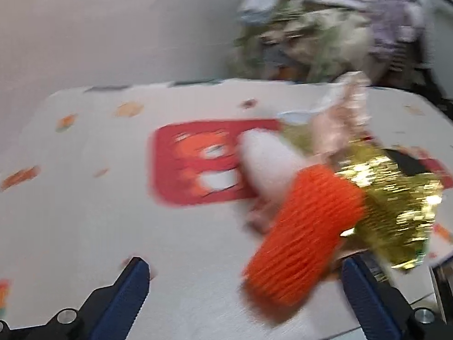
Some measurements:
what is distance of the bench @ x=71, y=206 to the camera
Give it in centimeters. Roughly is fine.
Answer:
Measured from the camera, the bench @ x=71, y=206 is 29 cm away.
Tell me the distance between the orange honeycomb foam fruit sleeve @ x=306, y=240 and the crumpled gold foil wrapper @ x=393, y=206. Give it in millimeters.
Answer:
A straight line from the orange honeycomb foam fruit sleeve @ x=306, y=240 to the crumpled gold foil wrapper @ x=393, y=206 would be 124 mm long.
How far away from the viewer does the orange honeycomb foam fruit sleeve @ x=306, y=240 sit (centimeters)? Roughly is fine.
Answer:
The orange honeycomb foam fruit sleeve @ x=306, y=240 lies at roughly 22 cm from the camera.
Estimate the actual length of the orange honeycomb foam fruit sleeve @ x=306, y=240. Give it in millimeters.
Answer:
The maximum extent of the orange honeycomb foam fruit sleeve @ x=306, y=240 is roughly 142 mm.
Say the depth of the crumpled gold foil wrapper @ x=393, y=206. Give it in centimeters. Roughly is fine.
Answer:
Measured from the camera, the crumpled gold foil wrapper @ x=393, y=206 is 27 cm away.
